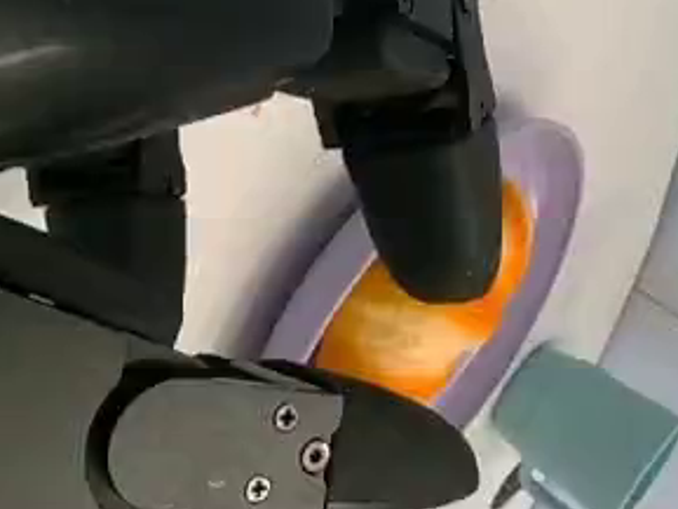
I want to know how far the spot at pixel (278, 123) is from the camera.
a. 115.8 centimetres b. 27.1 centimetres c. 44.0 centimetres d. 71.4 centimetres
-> b
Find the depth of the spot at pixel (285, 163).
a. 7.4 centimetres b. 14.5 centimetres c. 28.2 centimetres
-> c
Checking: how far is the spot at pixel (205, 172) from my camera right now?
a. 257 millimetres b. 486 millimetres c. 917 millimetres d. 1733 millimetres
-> a
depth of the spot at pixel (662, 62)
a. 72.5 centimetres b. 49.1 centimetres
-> b
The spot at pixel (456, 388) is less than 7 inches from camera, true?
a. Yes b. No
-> b
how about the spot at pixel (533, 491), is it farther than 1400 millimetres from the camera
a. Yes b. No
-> b
